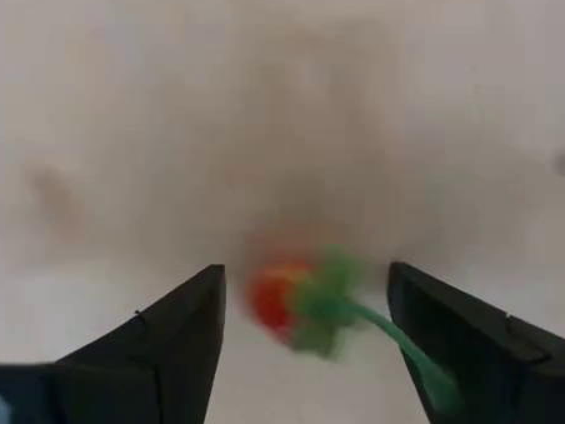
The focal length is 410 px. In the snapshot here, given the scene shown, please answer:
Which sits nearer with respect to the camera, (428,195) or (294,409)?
(428,195)

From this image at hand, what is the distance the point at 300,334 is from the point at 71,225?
7.3 centimetres

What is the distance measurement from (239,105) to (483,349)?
72 mm

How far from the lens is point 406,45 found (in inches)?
3.63

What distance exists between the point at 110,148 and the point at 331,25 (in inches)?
2.49

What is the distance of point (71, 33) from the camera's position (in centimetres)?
9.5

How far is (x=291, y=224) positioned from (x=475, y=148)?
0.05 metres

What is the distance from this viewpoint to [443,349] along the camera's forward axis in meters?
0.08

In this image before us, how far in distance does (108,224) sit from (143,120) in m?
0.03

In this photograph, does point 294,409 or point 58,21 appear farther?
point 294,409

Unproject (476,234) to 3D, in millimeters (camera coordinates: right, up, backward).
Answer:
(50, -6, -106)

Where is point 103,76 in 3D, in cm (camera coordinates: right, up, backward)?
(-4.5, 3.4, -9.8)

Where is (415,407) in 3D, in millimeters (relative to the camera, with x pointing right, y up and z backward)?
(41, -61, -127)

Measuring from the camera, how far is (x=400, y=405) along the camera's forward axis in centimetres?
12.7

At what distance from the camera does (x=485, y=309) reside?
7.7 cm

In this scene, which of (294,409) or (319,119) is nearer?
(319,119)

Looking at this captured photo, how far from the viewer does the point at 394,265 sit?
0.343 feet

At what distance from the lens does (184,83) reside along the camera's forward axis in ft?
0.32

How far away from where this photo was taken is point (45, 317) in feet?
0.41

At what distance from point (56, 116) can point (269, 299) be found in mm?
75

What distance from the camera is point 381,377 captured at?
0.12m
